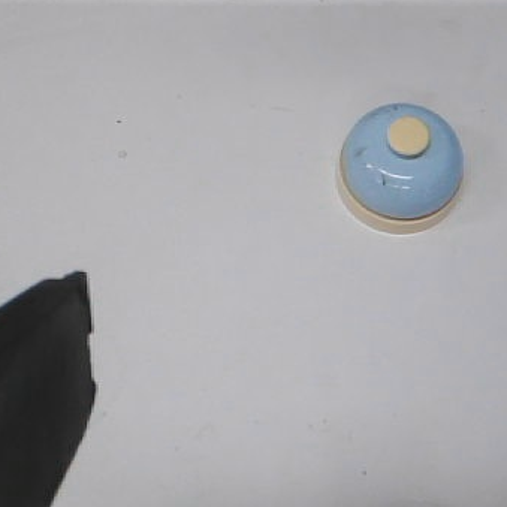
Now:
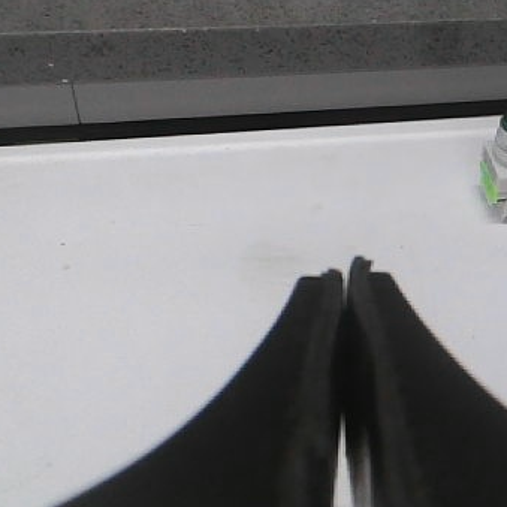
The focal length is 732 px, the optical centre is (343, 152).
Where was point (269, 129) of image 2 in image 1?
out of view
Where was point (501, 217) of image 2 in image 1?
out of view
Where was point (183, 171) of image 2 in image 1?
[265, 29]
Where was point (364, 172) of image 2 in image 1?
[495, 49]
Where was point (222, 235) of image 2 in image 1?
[311, 126]
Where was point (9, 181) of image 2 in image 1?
[53, 27]
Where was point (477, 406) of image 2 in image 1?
on the gripper
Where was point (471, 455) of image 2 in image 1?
on the gripper
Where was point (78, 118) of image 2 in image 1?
out of view
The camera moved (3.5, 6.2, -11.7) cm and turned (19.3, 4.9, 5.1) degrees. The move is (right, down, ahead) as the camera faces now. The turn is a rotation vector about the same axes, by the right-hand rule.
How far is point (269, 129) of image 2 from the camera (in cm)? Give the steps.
In image 1: out of view, so can't triangulate
Estimated depth ≈ 57.3 cm
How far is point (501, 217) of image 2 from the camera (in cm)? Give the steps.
In image 1: out of view, so can't triangulate
Estimated depth ≈ 49.9 cm
